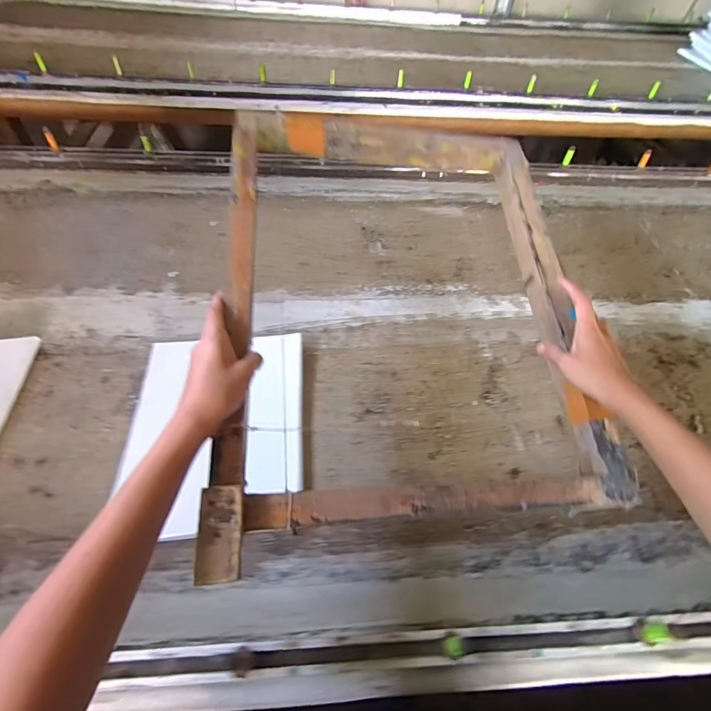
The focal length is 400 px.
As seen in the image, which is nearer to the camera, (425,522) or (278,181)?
(425,522)

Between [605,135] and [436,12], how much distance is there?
99.6 cm

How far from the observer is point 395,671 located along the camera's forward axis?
0.37 metres

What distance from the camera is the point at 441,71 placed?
1.31 metres

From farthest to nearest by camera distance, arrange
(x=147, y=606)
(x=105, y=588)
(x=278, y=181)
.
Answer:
1. (x=278, y=181)
2. (x=147, y=606)
3. (x=105, y=588)

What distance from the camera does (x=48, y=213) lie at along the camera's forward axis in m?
0.78

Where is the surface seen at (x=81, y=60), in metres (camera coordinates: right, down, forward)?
(-0.906, -0.974, 1.313)

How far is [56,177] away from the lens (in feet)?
2.75

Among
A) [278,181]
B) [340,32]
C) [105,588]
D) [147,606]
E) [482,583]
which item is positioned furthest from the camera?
[340,32]

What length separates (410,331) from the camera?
633 mm

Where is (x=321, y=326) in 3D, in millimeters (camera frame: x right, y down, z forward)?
(-55, -47, 646)

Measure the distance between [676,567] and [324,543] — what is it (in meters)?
0.40

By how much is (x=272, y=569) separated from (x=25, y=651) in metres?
0.24

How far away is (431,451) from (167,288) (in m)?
0.50

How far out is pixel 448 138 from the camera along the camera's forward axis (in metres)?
0.56

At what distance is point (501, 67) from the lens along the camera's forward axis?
1377mm

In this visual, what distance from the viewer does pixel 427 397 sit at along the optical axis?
56.6cm

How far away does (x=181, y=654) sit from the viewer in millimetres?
355

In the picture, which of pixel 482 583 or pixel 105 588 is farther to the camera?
pixel 482 583

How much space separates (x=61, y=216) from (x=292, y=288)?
0.50 m

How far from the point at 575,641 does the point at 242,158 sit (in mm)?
629

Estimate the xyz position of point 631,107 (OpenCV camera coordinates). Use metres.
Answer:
(0.807, -0.724, 1.163)
